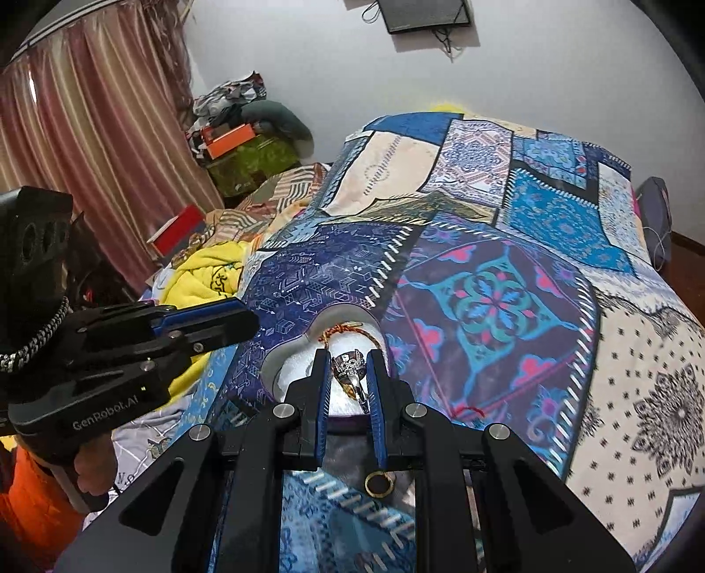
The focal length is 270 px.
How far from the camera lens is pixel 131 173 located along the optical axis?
1231mm

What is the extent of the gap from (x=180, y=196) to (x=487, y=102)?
1.900m

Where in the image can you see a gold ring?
(378, 484)

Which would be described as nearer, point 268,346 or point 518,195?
point 268,346

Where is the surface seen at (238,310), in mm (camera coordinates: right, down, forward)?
(-58, 11, 141)

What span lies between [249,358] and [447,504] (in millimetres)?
239

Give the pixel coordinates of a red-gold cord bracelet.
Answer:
(342, 329)

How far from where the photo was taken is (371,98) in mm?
1196

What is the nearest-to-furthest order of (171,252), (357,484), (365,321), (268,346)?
(357,484)
(365,321)
(268,346)
(171,252)

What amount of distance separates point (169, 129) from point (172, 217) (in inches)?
25.07

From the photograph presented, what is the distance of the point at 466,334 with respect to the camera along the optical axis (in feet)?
0.660

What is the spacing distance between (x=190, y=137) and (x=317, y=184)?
126.5 cm

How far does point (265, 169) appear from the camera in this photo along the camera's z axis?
146.9 cm

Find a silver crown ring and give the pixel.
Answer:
(350, 364)

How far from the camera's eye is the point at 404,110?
1.171 meters

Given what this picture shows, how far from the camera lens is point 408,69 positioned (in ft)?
3.212

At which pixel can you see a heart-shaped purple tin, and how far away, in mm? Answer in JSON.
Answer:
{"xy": [282, 351], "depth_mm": 208}

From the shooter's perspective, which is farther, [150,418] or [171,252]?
[171,252]

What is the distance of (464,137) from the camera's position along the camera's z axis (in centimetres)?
53.6

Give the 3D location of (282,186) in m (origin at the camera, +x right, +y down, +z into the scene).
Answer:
(-0.254, -0.436, 1.053)

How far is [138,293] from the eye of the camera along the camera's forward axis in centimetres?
141.2
